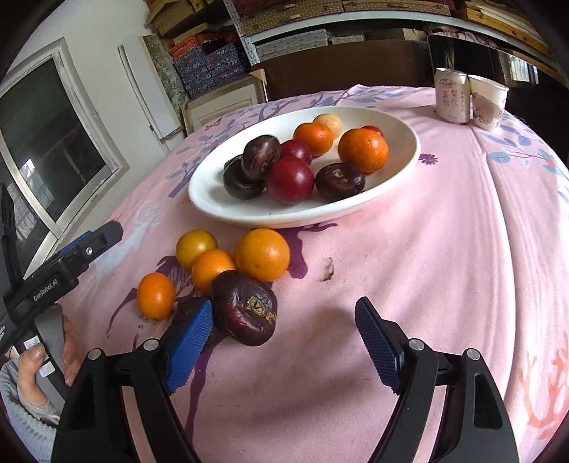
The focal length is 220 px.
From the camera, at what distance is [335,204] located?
0.430 feet

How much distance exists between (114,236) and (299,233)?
0.153 m

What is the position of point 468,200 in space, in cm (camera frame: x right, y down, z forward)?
(16.2, -3.7, 14.1)

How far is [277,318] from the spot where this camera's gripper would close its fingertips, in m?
0.016

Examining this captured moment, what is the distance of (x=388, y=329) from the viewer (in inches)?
3.16

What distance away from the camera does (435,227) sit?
139mm

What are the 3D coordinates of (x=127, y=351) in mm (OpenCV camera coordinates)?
(-147, 101, 146)

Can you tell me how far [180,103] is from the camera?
1.200 m

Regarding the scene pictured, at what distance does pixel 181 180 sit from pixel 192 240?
0.231m

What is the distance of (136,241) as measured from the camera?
0.854 feet

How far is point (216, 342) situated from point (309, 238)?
10.4cm

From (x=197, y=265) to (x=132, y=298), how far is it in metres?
0.124

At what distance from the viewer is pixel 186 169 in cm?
36.8

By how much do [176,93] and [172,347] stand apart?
66.96 inches

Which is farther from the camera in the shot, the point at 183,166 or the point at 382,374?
the point at 183,166

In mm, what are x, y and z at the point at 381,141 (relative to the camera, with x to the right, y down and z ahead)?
(83, -88, 164)

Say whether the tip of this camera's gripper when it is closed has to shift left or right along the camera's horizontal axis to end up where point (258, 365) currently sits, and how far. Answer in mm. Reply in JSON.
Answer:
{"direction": "left", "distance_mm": 18}

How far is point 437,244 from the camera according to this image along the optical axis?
130 mm

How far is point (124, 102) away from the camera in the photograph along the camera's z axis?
2.779 feet

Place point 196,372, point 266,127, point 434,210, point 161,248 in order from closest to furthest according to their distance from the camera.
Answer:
point 196,372 → point 434,210 → point 161,248 → point 266,127

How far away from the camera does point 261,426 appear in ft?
0.296

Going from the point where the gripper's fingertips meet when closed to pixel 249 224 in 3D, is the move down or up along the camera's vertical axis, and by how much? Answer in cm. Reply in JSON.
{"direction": "up", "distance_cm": 4.9}

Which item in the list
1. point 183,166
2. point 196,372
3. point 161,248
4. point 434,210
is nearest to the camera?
point 196,372

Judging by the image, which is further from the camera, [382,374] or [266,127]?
[266,127]

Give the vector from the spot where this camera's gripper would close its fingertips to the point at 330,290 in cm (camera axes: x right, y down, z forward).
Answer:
(2.8, -0.6, 0.9)

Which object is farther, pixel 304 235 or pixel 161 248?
pixel 161 248

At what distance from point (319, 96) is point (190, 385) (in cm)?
54.8
